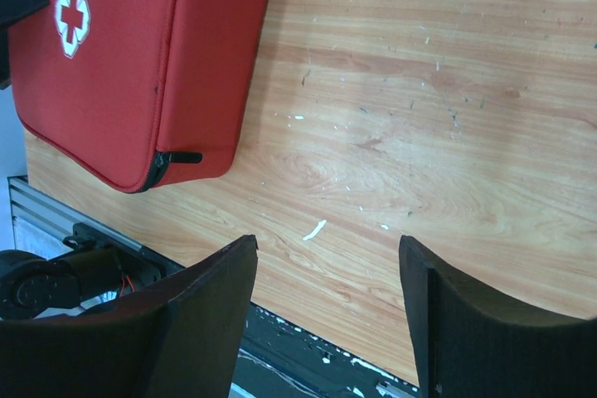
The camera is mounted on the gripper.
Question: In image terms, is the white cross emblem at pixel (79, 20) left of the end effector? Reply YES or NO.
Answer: YES

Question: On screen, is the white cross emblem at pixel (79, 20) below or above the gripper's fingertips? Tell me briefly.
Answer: In the shot, the white cross emblem at pixel (79, 20) is above the gripper's fingertips.

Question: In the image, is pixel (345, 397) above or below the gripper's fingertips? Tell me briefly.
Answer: Pixel (345, 397) appears below the gripper's fingertips in the image.

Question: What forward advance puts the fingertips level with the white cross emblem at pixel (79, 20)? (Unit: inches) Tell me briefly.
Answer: Close to 8.6 inches.

